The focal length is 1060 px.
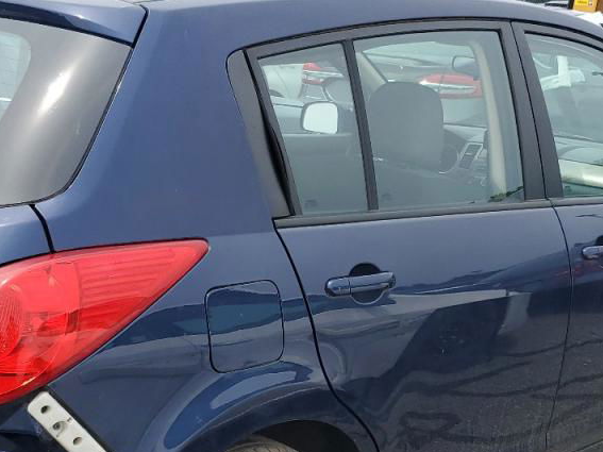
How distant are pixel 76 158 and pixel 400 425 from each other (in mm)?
1077

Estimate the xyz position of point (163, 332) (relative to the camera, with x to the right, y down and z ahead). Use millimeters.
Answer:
(-272, 209, 2059)

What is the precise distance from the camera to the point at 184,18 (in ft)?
7.72

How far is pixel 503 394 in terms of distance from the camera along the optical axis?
2.95m

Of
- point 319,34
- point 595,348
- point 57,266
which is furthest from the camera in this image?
point 595,348

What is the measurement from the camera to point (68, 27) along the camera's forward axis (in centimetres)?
230

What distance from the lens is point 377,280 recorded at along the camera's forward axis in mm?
2516

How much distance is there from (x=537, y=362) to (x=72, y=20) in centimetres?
160

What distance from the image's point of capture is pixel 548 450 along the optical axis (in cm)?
324

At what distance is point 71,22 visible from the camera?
230 centimetres

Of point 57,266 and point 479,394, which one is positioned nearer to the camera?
point 57,266

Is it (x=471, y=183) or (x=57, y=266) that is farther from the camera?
(x=471, y=183)

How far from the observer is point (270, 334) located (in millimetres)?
2253

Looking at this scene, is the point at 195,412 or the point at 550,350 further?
the point at 550,350

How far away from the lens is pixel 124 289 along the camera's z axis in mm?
2026

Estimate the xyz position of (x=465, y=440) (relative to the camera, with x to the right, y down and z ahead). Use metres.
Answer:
(0.45, 0.59, 2.86)

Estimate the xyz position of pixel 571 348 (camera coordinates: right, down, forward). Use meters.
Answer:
(0.80, 0.36, 3.16)

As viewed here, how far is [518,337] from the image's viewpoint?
2931mm

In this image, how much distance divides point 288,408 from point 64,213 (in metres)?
0.66

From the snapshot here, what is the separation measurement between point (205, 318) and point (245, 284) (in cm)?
13

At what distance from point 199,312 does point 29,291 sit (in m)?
0.37

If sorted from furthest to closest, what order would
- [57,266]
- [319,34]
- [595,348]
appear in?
[595,348], [319,34], [57,266]

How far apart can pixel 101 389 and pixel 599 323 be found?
1822mm
